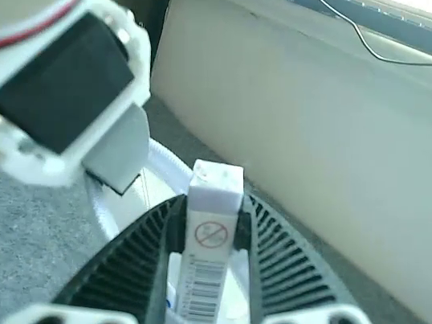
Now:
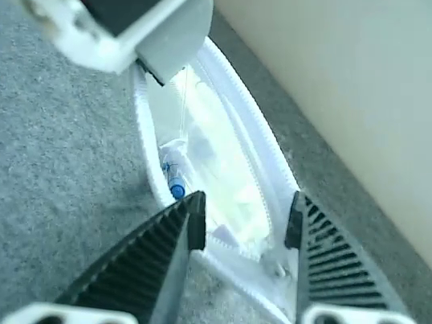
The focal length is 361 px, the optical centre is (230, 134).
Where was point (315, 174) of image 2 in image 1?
hidden
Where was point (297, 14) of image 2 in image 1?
[259, 121]
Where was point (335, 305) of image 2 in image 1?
on the gripper
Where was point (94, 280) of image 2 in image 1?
on the gripper
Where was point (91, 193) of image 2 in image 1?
out of view
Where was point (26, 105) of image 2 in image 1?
[0, 257]
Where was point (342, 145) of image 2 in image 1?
[333, 237]
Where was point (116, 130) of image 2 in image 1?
hidden
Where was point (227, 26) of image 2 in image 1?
[198, 143]
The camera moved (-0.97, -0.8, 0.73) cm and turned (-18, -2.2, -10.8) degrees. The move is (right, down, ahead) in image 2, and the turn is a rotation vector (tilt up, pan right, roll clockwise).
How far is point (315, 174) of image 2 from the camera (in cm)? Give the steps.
Match in image 1: hidden, so can't triangulate
Depth ≈ 43.9 cm
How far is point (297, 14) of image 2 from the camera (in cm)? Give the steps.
Match in image 1: (259, 121)
Lens distortion: small
With the camera's turn undone = (259, 121) rotated by (18, 2.2, 10.8) degrees = (288, 10)
Shift in x = 288 - 297 = -9 px, too small to triangulate
Depth ≈ 52.3 cm
